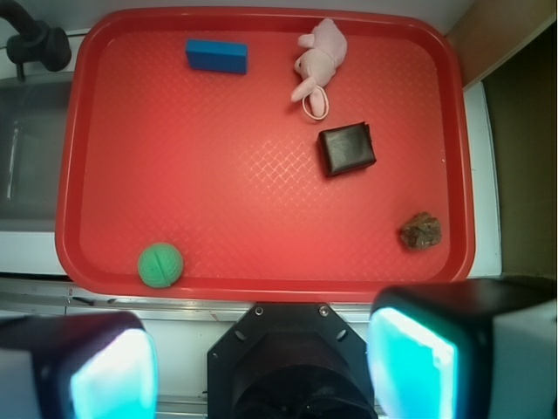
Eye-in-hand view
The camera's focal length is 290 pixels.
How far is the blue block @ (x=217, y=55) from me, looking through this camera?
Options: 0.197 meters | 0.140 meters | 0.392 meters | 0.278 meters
0.278 meters
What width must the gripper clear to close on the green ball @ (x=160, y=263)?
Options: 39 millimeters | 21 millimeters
39 millimeters
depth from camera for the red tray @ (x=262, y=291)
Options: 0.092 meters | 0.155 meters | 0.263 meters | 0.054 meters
0.263 meters
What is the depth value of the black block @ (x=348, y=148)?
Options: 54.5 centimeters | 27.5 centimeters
27.5 centimeters
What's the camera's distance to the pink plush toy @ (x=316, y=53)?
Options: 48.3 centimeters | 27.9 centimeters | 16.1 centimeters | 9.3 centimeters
27.9 centimeters
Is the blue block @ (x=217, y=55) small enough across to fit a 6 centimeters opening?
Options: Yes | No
Yes
